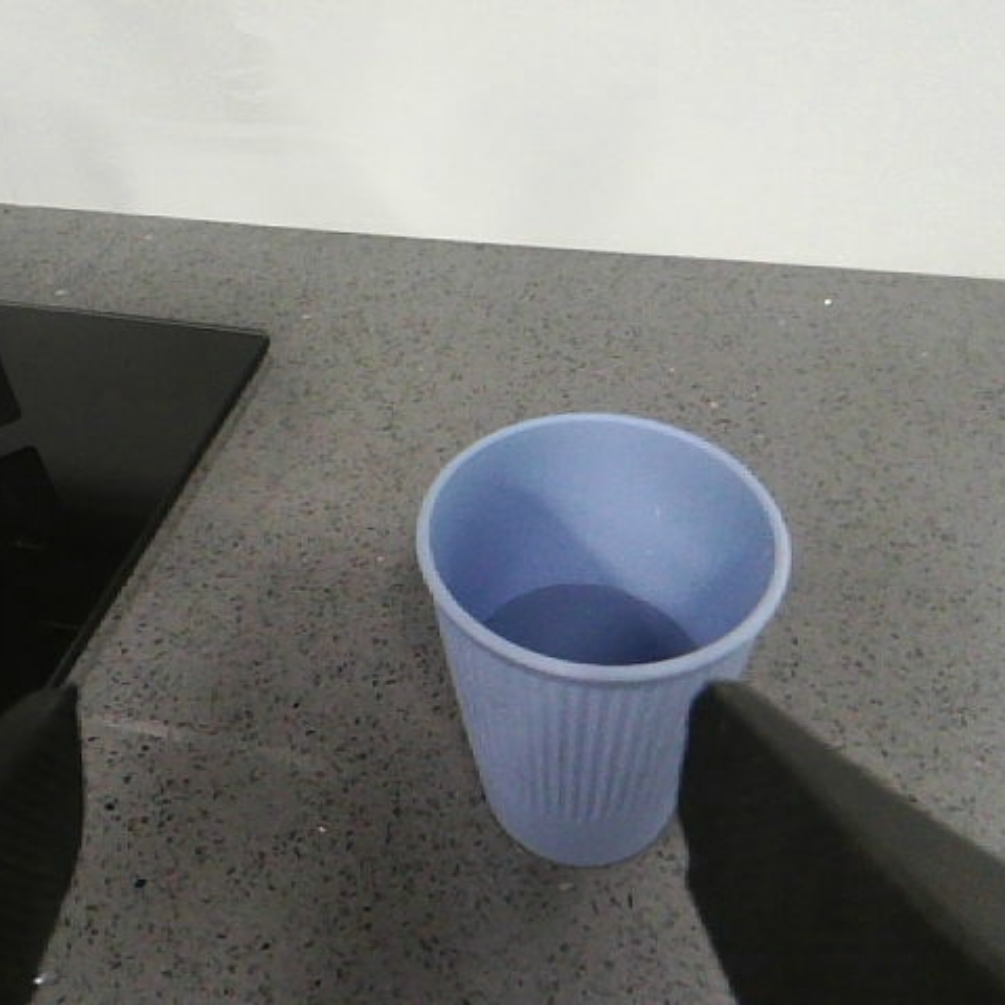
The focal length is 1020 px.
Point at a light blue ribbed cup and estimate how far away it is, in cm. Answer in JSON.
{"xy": [606, 555], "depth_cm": 28.7}
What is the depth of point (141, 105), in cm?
52.6
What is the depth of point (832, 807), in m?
0.086
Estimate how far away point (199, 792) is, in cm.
31.3
